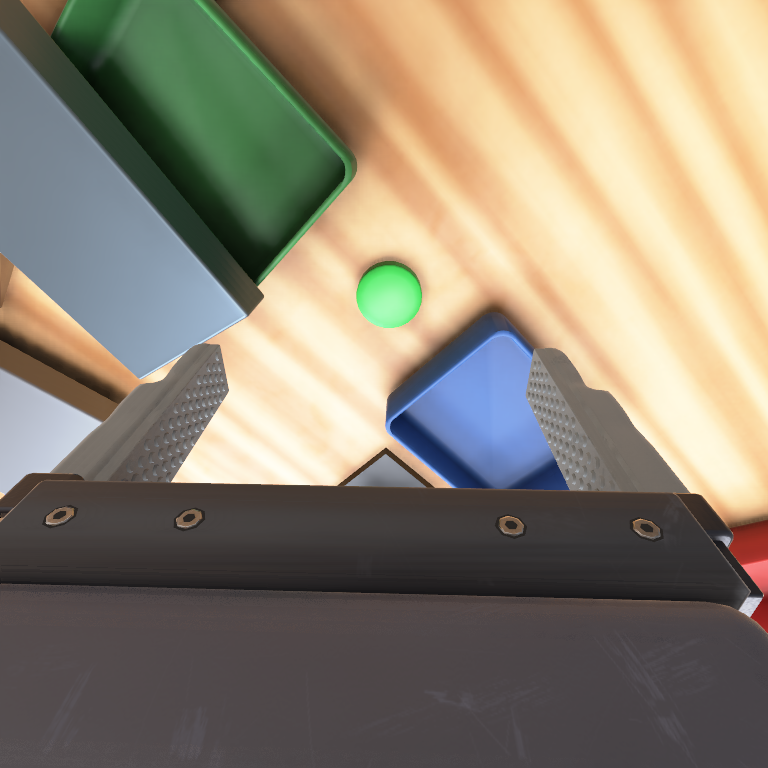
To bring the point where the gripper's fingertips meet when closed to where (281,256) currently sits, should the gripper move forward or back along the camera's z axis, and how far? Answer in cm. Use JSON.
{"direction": "forward", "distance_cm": 7.1}

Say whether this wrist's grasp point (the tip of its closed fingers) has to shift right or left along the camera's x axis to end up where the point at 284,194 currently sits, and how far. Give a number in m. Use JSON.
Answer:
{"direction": "left", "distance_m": 0.052}

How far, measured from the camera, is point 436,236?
26.1cm

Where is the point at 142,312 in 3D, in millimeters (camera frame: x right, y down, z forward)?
(-127, -38, 237)

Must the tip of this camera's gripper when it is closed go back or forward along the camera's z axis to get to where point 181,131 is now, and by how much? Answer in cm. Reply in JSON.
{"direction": "forward", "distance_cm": 7.3}

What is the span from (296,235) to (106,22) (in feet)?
0.418

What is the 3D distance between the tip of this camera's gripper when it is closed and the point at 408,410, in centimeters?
15.6

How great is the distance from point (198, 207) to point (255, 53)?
8.8 cm

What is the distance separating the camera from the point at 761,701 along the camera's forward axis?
4.8 cm

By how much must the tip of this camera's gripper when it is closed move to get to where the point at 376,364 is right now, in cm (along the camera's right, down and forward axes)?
(-0.2, -0.8, 14.0)

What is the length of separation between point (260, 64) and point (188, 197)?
0.088 meters

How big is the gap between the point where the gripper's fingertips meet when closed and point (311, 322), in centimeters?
13.8

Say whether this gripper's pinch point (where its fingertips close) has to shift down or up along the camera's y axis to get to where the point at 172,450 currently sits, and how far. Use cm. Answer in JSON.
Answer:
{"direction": "down", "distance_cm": 2.4}

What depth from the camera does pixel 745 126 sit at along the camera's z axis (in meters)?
0.229

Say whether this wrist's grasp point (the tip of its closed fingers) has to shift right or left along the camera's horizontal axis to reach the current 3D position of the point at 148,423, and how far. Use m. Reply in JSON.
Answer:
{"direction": "left", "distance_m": 0.058}

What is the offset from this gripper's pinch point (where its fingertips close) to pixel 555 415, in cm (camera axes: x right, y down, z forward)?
(5.4, 1.4, -2.9)

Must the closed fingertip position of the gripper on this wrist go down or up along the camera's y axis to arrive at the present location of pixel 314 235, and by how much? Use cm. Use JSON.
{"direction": "up", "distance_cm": 8.2}

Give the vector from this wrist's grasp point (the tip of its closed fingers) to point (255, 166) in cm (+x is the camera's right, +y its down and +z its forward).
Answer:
(-6.7, -11.3, 8.0)

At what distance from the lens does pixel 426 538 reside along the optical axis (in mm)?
68

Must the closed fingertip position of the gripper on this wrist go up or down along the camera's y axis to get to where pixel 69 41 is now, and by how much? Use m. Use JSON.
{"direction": "up", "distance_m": 0.147}
